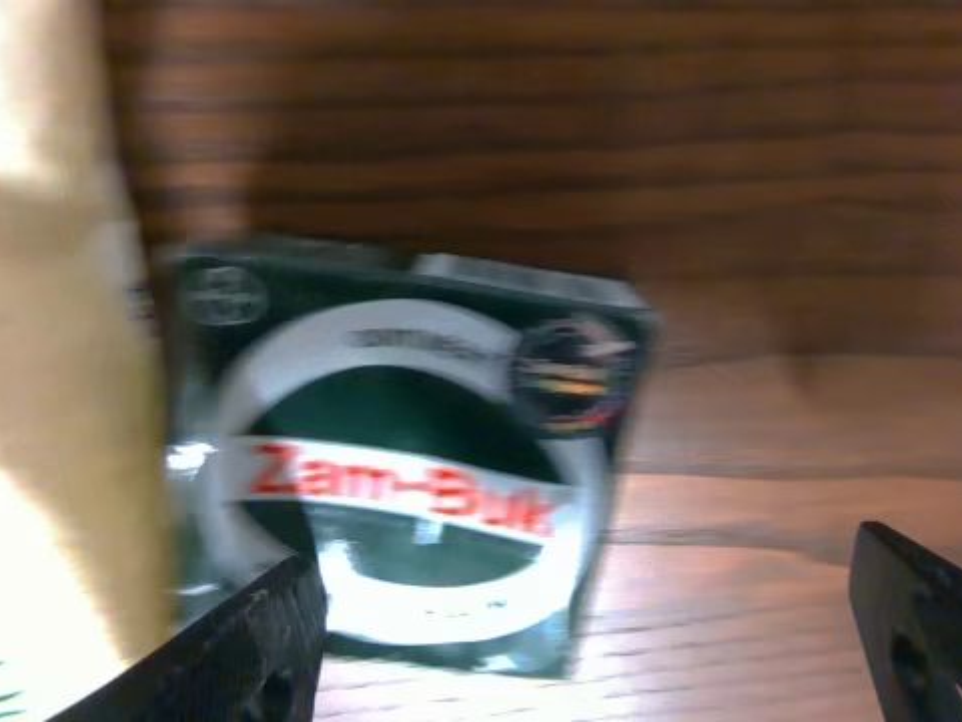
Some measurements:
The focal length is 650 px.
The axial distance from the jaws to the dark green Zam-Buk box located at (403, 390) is 0.6 cm.
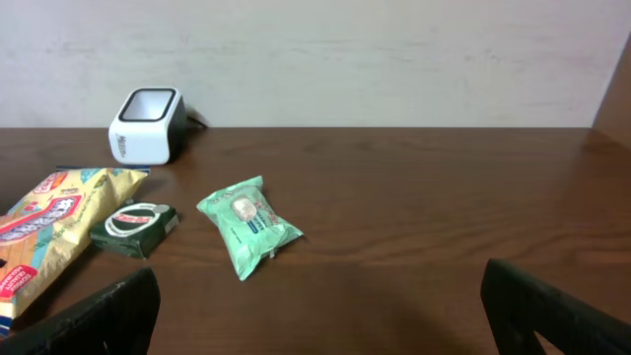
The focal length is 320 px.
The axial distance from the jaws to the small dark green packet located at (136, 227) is 20.6 cm.
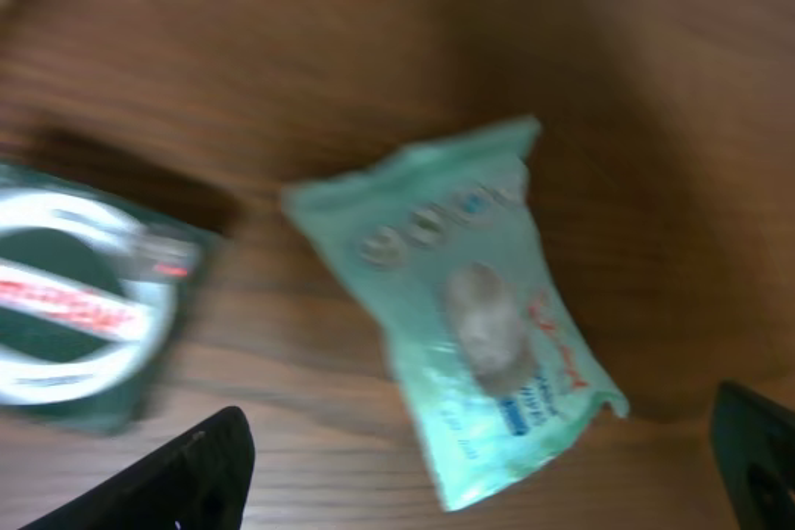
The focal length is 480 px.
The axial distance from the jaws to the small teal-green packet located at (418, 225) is 6.7 cm.
